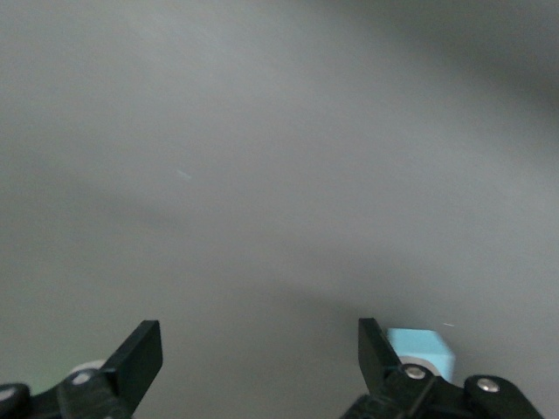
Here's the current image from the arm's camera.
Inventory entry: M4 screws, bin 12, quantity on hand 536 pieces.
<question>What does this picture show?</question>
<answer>It shows a black two-fingered gripper over a plain grey surface, with a light blue block near one of its fingers.</answer>
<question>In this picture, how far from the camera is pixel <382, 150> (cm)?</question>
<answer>Its depth is about 42.5 cm.</answer>
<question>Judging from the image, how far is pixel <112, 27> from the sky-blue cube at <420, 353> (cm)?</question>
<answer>Somewhere around 55.9 cm.</answer>
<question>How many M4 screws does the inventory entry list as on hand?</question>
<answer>The entry lists 536 pieces on hand.</answer>
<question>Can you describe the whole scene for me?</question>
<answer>A plain grey surface fills most of the view, with soft shadows across it. Two black gripper fingers with metal screws reach in from the bottom corners. A light blue block sits partly hidden behind the right finger.</answer>
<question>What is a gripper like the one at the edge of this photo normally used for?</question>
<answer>Grasping and holding objects</answer>
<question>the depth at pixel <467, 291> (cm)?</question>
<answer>It's roughly 45.7 cm from the lens.</answer>
